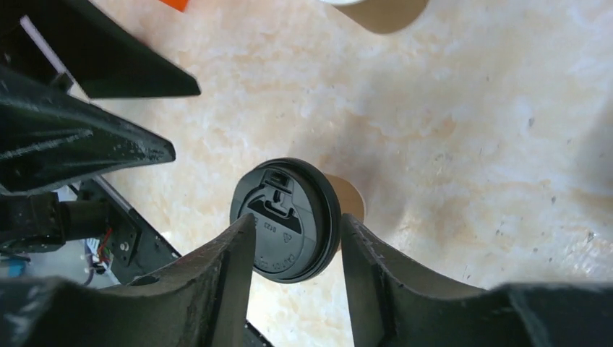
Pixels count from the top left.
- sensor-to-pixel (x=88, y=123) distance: 5 inches
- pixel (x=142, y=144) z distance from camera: 6 inches
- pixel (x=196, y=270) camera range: 3 inches
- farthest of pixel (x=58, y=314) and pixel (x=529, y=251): Pixel (x=529, y=251)
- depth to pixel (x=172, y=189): 17 inches
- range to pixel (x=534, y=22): 9 inches
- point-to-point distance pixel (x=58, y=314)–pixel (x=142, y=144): 5 inches
